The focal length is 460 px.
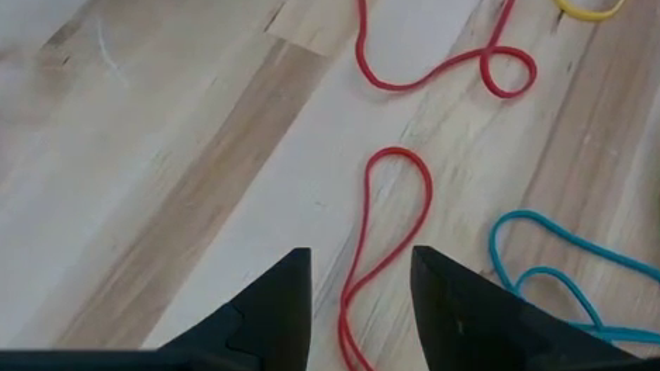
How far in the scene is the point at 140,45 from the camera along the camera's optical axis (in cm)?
21.7

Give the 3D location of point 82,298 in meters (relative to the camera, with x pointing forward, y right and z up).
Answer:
(0.169, -0.093, -0.043)

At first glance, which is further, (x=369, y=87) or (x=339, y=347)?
(x=369, y=87)

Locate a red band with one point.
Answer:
(379, 269)

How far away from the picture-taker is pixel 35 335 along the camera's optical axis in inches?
6.45

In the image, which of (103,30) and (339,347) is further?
(103,30)

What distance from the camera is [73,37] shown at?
0.221m

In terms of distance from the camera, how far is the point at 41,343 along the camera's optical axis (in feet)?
0.534

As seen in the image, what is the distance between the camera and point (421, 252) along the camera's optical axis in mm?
104

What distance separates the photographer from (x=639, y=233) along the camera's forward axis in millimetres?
173

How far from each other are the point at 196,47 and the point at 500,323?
0.633ft

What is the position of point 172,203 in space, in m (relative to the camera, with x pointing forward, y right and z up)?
(0.184, -0.064, -0.007)

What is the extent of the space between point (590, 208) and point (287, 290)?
146 millimetres

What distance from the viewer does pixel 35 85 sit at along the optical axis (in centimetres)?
21.0

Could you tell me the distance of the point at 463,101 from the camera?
199 mm

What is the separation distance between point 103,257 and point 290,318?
13.1cm

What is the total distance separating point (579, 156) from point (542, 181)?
2.0cm
